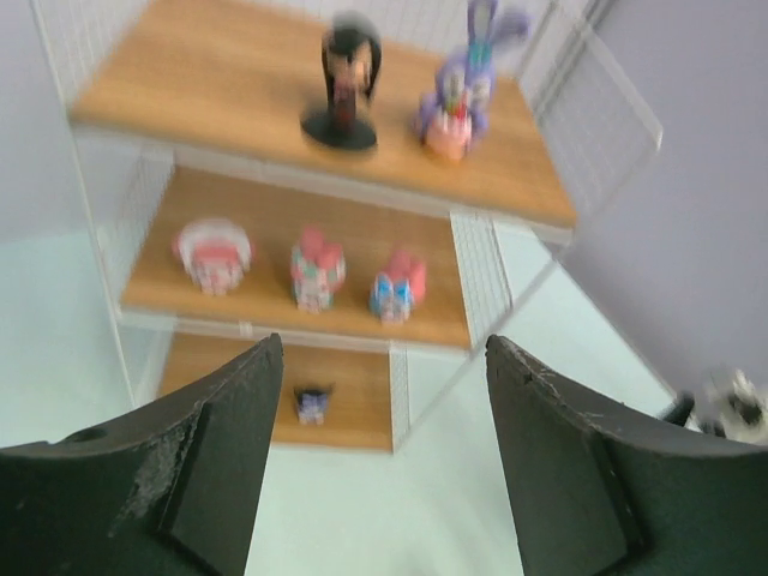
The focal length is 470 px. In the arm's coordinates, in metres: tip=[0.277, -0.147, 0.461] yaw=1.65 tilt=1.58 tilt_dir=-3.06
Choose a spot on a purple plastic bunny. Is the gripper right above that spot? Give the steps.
Purple plastic bunny: at (451, 120)
Where the gripper would land: below the picture
Gap right in the picture ≈ 0.044 m
Gap up in the picture ≈ 0.172 m
Picture right, in the arm's axes = (cos(yaw), sin(yaw)) = (cos(1.65), sin(1.65)) = (-0.079, 0.997)
Picture up, in the arm's axes = (-sin(yaw), cos(yaw)) = (-0.997, -0.079)
Move = gap right × picture right + gap up × picture up = 0.044 × (-0.079, 0.997) + 0.172 × (-0.997, -0.079) = (-0.175, 0.030) m
Goal = tip + move = (0.277, -0.147) + (-0.175, 0.030) = (0.102, -0.117) m
Length of the move = √((-0.175)² + 0.030²) = 0.178 m
Lined up (within 0.02 m)? 0.178 ≥ 0.02, so no
